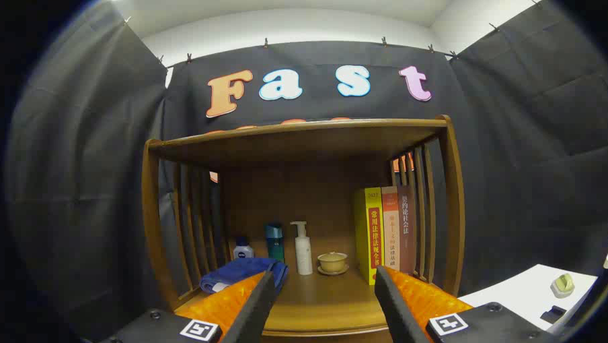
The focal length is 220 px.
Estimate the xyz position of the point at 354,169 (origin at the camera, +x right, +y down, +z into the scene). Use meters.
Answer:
(0.168, -0.009, 0.721)

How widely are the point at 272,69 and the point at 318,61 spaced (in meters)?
0.302

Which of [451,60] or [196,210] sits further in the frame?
[451,60]

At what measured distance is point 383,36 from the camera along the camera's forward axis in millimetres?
1364

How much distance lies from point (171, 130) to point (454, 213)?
152.7 cm

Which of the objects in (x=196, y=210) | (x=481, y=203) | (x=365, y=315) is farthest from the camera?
(x=481, y=203)

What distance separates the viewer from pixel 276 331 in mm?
297

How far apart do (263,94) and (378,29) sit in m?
1.173

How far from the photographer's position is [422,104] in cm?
116.2

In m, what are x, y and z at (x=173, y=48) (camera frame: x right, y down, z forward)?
(-1.242, -1.324, 1.452)

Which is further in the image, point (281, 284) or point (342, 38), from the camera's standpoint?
point (342, 38)

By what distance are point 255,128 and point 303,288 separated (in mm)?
459

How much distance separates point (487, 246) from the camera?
2.988 ft

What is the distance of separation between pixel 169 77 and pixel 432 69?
197.3 cm

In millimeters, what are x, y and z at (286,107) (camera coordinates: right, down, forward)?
(-106, -418, 1209)

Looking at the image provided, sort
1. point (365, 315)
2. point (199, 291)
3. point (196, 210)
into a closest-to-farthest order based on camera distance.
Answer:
point (365, 315) < point (199, 291) < point (196, 210)

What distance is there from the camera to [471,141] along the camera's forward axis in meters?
1.088

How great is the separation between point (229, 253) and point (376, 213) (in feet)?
1.720

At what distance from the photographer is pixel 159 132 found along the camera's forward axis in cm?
122.8

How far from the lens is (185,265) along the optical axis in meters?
0.452

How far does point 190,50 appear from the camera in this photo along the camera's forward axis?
1426 mm

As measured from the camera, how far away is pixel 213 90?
1294mm

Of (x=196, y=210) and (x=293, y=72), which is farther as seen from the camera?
(x=293, y=72)
